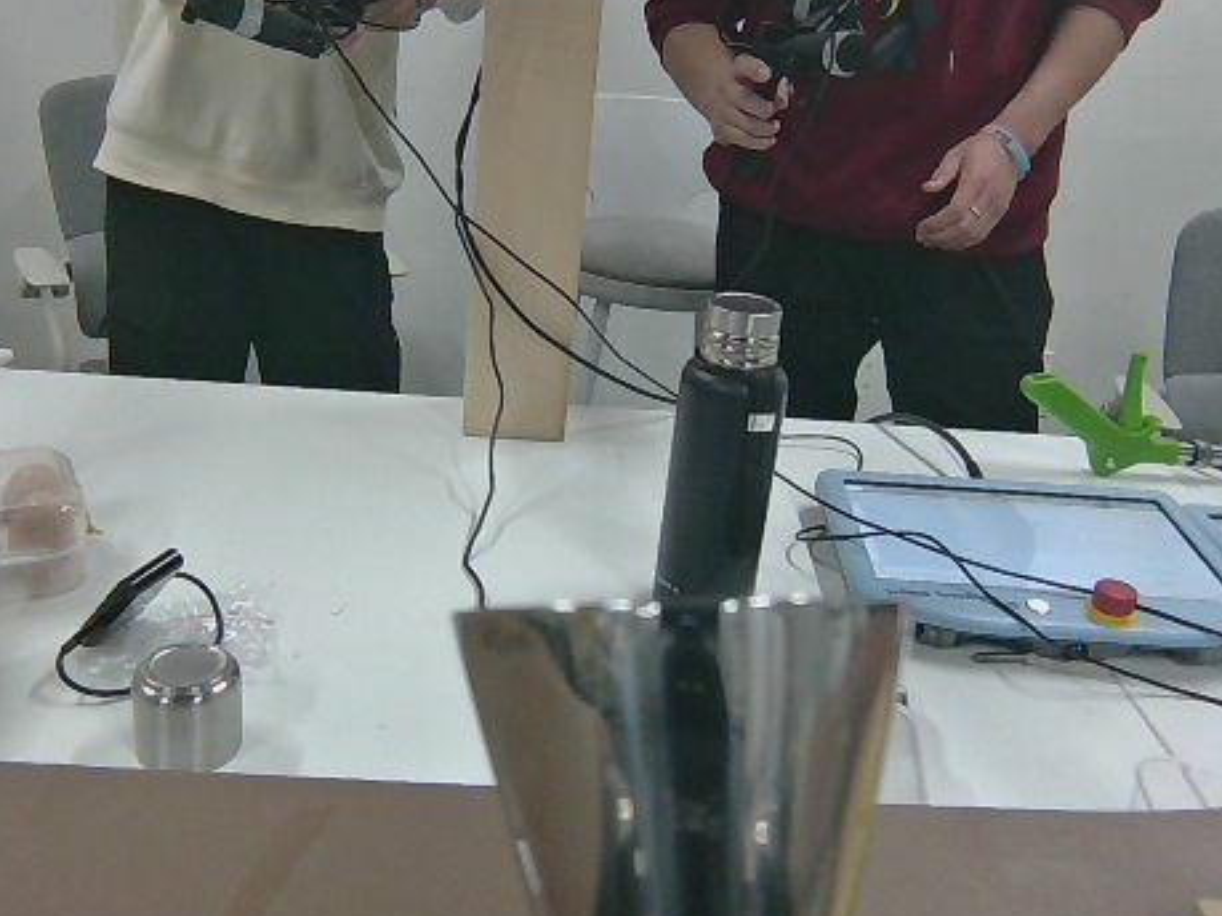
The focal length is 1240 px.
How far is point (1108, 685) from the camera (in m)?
0.828
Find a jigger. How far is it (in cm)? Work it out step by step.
Location: (682, 746)
Opposite edges: (507, 818), (869, 818)
Size in the image = 869 - 507 = 362 px
Actual size ~ 3.7 cm
Distance from the camera = focal length * actual size / size in the image = 1240 * 3.7 / 362 = 12.7 cm
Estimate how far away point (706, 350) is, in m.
0.799
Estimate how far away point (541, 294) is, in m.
1.067
